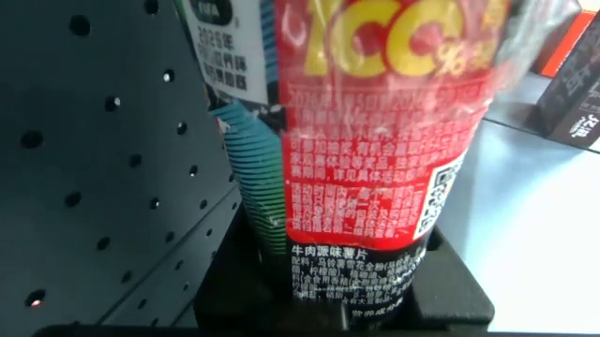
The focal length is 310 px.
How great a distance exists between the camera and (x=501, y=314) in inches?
8.07

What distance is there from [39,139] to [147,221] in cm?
5.9

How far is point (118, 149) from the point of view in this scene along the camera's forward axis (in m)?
0.110

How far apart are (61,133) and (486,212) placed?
0.309 m

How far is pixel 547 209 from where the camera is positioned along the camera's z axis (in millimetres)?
289

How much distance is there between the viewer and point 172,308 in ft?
0.586

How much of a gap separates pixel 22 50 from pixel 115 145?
0.039 meters

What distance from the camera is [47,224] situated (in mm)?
97

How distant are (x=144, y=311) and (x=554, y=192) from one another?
1.233 feet

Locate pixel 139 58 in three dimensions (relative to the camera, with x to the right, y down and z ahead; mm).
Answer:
(-56, -39, 106)

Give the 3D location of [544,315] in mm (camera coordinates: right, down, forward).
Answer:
(165, 98, 207)

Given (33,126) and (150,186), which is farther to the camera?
(150,186)

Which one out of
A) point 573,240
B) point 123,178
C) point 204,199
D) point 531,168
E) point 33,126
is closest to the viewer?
point 33,126

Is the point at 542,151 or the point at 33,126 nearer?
the point at 33,126

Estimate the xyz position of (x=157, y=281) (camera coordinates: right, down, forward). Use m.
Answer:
(-0.074, 0.057, 0.158)

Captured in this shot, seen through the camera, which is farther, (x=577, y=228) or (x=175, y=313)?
(x=577, y=228)

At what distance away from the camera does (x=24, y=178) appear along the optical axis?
86 mm

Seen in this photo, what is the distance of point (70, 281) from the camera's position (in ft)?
0.365

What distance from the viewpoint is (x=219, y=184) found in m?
0.179

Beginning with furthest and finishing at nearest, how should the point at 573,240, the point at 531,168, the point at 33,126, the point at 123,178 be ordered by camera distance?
1. the point at 531,168
2. the point at 573,240
3. the point at 123,178
4. the point at 33,126

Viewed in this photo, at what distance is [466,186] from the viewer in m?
0.303

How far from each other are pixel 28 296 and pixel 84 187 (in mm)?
39

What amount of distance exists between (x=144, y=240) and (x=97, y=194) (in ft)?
0.123
